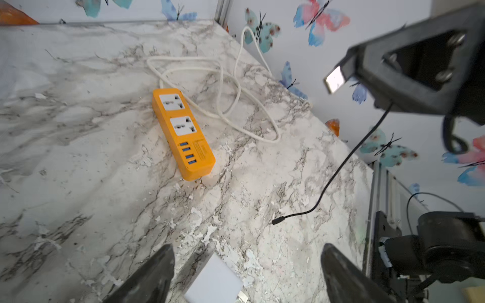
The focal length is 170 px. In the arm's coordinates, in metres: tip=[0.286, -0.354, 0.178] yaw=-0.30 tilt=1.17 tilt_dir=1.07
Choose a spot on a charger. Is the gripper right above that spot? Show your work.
Charger: at (215, 280)
Spot straight below the gripper: (191, 275)
Offset right in the image ≈ 0.024 m
Offset up in the image ≈ -0.006 m
Image right, in the arm's axes = (cos(yaw), sin(yaw)) = (cos(-0.30), sin(-0.30)) = (0.955, -0.296)
Image up, in the arm's axes = (-sin(yaw), cos(yaw)) = (0.296, 0.955)
Move = offset right · image right + offset up · image up = 0.024 · (0.955, -0.296) + (-0.006) · (0.296, 0.955) = (0.021, -0.013) m
Goal = tip + move = (0.286, -0.354) + (0.021, -0.013) = (0.307, -0.367) m
Distance to move = √(0.021² + (-0.013)²) = 0.025 m
Lined up (within 0.02 m)? 0.025 ≥ 0.02, so no
